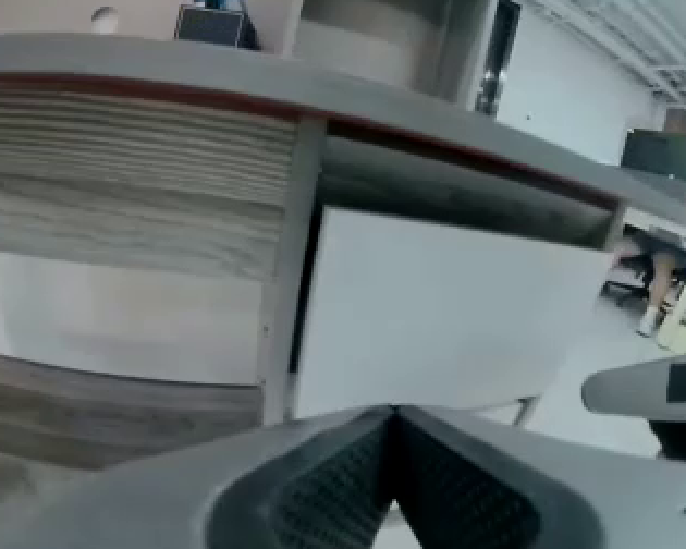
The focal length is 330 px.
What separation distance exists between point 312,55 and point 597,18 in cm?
341.8

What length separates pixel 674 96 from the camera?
91.80 inches

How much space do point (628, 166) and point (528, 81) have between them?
1.50 m

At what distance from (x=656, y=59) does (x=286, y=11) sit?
13.341ft

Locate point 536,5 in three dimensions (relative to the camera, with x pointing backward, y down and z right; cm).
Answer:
(-206.7, -240.3, 165.8)

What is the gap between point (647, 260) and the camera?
1.54m

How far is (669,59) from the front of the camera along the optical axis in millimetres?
1900

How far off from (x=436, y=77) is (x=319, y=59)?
16.2cm

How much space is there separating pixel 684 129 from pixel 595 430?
4140 mm

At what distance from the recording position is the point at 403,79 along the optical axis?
1.278 ft

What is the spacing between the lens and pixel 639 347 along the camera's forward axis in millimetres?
1221

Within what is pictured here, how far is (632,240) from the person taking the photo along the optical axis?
1591mm

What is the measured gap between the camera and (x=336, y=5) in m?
0.34

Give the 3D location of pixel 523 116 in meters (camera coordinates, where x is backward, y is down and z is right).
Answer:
(-2.554, -1.464, 1.647)

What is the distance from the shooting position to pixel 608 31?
1981mm

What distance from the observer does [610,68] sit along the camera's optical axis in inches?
92.96

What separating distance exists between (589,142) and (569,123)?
354 millimetres

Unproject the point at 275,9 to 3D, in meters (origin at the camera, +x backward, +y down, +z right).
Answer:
(-0.327, -0.314, -0.091)
